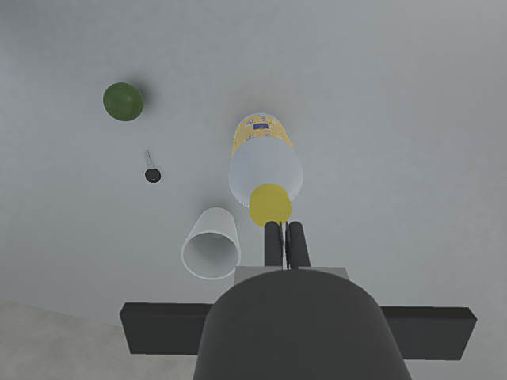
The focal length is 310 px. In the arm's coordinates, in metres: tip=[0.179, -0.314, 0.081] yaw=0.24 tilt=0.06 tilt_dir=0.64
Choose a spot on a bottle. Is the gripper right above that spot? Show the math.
Bottle: at (264, 169)
Going straight down, the gripper lands at: (274, 191)
Offset right in the image ≈ -0.005 m
Offset up in the image ≈ 0.004 m
Image right, in the arm's axes = (cos(yaw), sin(yaw)) = (cos(0.24), sin(0.24)) = (0.971, 0.238)
Image up, in the arm's axes = (-sin(yaw), cos(yaw)) = (-0.238, 0.971)
Move = offset right * image right + offset up * image up = -0.005 * (0.971, 0.238) + 0.004 * (-0.238, 0.971) = (-0.006, 0.003) m
New position = tip + move = (0.179, -0.314) + (-0.006, 0.003) = (0.173, -0.311) m
Length of the move = sqrt((-0.006)^2 + 0.003^2) = 0.007 m
Lined up (within 0.02 m)? 0.007 < 0.02, so yes
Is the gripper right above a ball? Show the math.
Ball: at (123, 101)
Going straight down, the gripper lands at: (274, 191)
Offset right in the image ≈ -0.151 m
Offset up in the image ≈ 0.041 m
Image right, in the arm's axes = (cos(yaw), sin(yaw)) = (cos(0.24), sin(0.24)) = (0.971, 0.238)
Image up, in the arm's axes = (-sin(yaw), cos(yaw)) = (-0.238, 0.971)
Move = offset right * image right + offset up * image up = -0.151 * (0.971, 0.238) + 0.041 * (-0.238, 0.971) = (-0.156, 0.004) m
New position = tip + move = (0.179, -0.314) + (-0.156, 0.004) = (0.023, -0.310) m
Length of the move = sqrt((-0.156)^2 + 0.004^2) = 0.156 m
Lined up (within 0.02 m)? 0.156 >= 0.02, so no
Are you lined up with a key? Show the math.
Key: at (151, 169)
Going straight down, the gripper lands at: (274, 191)
Offset right in the image ≈ -0.146 m
Offset up in the image ≈ -0.052 m, ignoring height (the point only appears above the landing spot because of the viewpoint)
Image right, in the arm's axes = (cos(yaw), sin(yaw)) = (cos(0.24), sin(0.24)) = (0.971, 0.238)
Image up, in the arm's axes = (-sin(yaw), cos(yaw)) = (-0.238, 0.971)
Move = offset right * image right + offset up * image up = -0.146 * (0.971, 0.238) + (-0.052) * (-0.238, 0.971) = (-0.129, -0.085) m
New position = tip + move = (0.179, -0.314) + (-0.129, -0.085) = (0.050, -0.399) m
Length of the move = sqrt((-0.129)^2 + (-0.085)^2) = 0.154 m
Lined up (within 0.02 m)? 0.154 >= 0.02, so no
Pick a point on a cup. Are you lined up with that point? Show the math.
Cup: at (212, 247)
Going straight down, the gripper lands at: (274, 191)
Offset right in the image ≈ -0.071 m
Offset up in the image ≈ -0.162 m
Image right, in the arm's axes = (cos(yaw), sin(yaw)) = (cos(0.24), sin(0.24)) = (0.971, 0.238)
Image up, in the arm's axes = (-sin(yaw), cos(yaw)) = (-0.238, 0.971)
Move = offset right * image right + offset up * image up = -0.071 * (0.971, 0.238) + (-0.162) * (-0.238, 0.971) = (-0.030, -0.174) m
New position = tip + move = (0.179, -0.314) + (-0.030, -0.174) = (0.149, -0.488) m
Length of the move = sqrt((-0.030)^2 + (-0.174)^2) = 0.177 m
Lined up (within 0.02 m)? 0.177 >= 0.02, so no
